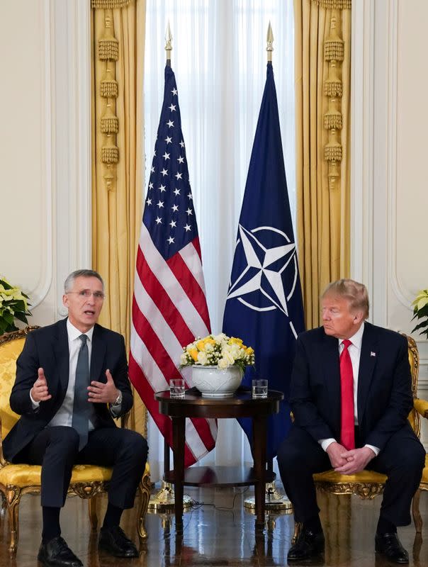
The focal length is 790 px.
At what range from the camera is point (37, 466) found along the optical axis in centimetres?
385

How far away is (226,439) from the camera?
18.5 ft

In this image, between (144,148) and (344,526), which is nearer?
(344,526)

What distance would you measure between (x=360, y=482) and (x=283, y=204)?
199 centimetres

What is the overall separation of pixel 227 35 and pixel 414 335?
251 centimetres

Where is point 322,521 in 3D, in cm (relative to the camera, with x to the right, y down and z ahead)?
(62, 135, 450)

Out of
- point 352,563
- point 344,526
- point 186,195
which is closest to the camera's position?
point 352,563

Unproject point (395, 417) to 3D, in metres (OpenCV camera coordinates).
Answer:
(0.89, 0.66, 3.89)

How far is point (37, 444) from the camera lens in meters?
3.84

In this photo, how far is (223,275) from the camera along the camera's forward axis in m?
5.71

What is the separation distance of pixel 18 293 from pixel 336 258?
2.21m

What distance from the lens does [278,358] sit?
5000mm

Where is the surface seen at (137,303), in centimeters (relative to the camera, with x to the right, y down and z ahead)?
(-48, 13, 498)

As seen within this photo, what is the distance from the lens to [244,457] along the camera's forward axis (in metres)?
5.65

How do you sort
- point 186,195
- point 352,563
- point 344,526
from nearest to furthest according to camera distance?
1. point 352,563
2. point 344,526
3. point 186,195

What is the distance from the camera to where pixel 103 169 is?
5.59 m

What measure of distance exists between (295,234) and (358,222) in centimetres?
46

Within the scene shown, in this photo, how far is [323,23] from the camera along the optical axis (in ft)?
18.4

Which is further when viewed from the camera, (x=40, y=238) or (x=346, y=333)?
(x=40, y=238)

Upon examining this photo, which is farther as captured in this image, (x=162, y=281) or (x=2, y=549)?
(x=162, y=281)

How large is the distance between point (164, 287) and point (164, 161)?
0.83m

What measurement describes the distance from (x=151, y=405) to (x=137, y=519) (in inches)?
37.7

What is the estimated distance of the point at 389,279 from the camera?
18.1 feet
